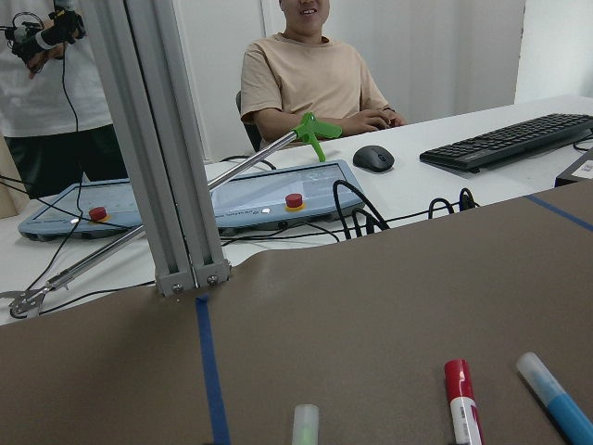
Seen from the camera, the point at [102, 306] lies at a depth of 0.410 m.
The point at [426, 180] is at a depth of 0.858 m.
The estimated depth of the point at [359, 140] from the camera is 1.145 m.
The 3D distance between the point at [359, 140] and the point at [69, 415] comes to 0.974 m.
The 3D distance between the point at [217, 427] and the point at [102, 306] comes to 0.196 m.
